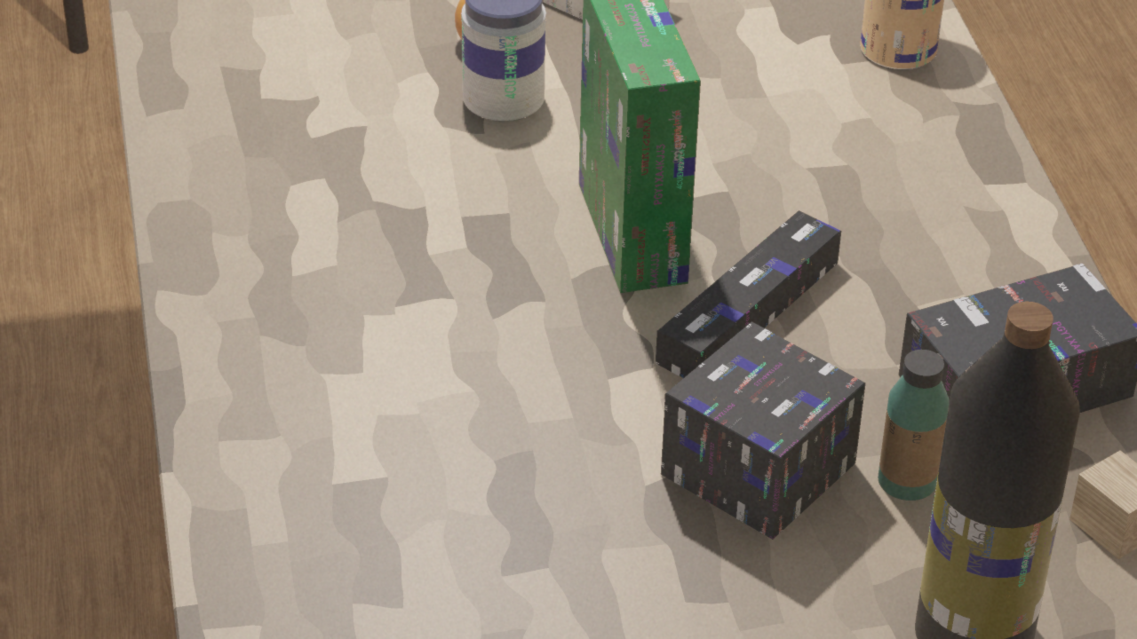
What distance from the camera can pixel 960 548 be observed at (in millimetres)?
1805

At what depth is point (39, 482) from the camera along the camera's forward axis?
3013 millimetres

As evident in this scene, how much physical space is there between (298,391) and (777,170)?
1.672ft

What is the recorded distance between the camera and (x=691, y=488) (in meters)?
2.014

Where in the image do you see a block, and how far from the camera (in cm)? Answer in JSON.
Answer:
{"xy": [1109, 503], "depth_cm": 195.3}

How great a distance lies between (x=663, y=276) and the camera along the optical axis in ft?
7.203

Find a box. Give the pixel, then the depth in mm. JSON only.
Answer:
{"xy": [639, 140], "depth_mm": 2093}

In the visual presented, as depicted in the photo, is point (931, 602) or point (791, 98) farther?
point (791, 98)

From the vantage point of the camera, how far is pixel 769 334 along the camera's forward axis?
202.7cm

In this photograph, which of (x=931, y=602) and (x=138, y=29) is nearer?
(x=931, y=602)

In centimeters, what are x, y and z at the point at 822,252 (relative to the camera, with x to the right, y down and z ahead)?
(21.6, -5.7, 219.4)

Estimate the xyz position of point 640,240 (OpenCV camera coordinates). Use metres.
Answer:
(0.061, -0.066, 2.163)

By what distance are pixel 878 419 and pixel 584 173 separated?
14.65 inches

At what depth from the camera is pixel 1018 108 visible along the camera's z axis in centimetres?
360.2

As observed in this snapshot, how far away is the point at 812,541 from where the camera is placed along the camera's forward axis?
6.494 feet

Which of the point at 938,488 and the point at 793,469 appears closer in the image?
the point at 938,488

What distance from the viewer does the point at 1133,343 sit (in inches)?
81.26

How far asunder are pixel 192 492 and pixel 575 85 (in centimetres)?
62.3

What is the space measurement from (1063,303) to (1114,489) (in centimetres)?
19.6
